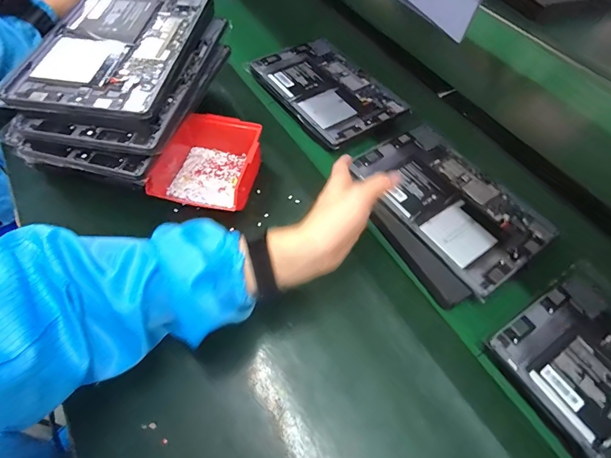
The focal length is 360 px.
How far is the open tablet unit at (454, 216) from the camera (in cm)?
49.8
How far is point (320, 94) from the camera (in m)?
0.622
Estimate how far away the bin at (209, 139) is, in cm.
49.4
